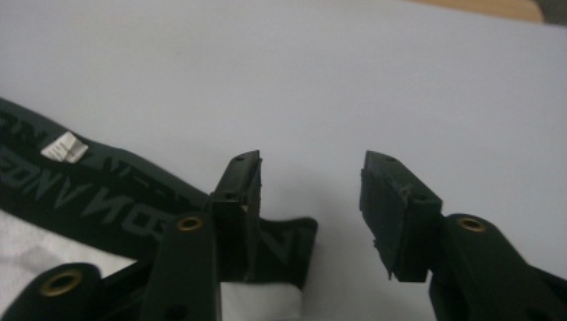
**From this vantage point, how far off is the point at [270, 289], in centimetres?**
Around 12.5cm.

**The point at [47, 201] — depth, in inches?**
6.4in from the camera.

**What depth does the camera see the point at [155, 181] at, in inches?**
Depth: 6.6in.

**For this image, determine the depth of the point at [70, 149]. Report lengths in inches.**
Around 6.9in.

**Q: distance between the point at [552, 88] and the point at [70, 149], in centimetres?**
~32.7cm

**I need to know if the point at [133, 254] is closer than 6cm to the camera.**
No.

